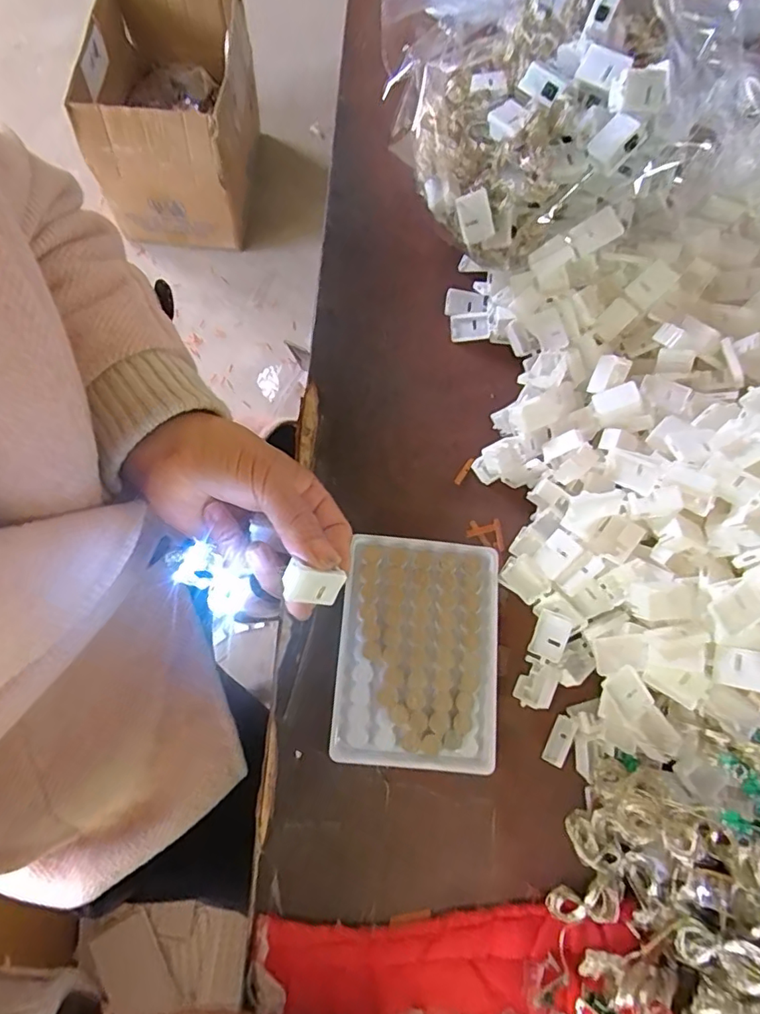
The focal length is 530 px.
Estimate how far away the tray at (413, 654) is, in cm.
31.9
